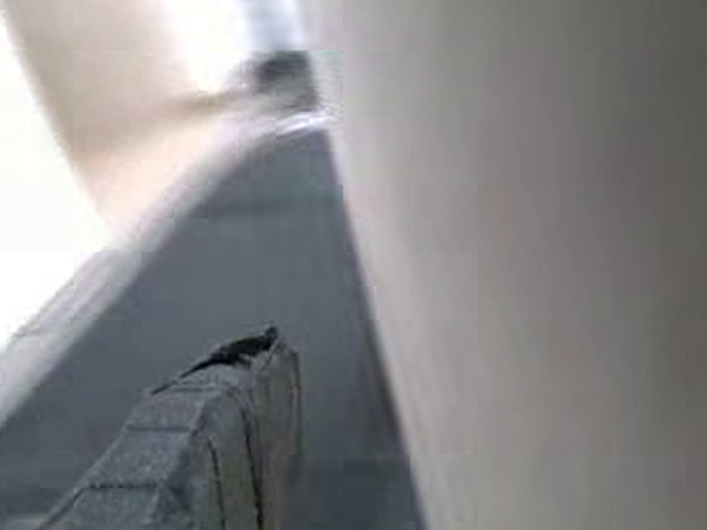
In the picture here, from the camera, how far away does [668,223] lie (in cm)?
5.2

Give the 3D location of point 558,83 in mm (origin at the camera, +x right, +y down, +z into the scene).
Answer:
(12, -11, 51)

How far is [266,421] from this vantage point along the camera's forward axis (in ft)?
0.29

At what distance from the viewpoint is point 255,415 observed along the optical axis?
0.286ft

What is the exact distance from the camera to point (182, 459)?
75mm

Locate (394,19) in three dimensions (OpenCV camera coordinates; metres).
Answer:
(0.003, -0.017, 0.058)

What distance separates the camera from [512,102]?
0.05 m

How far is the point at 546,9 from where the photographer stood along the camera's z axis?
48mm

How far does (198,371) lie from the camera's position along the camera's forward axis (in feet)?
0.30

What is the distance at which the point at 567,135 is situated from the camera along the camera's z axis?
2.06 inches

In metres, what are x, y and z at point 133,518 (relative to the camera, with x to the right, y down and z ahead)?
(-0.017, 0.020, 0.069)

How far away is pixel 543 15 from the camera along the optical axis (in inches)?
1.91
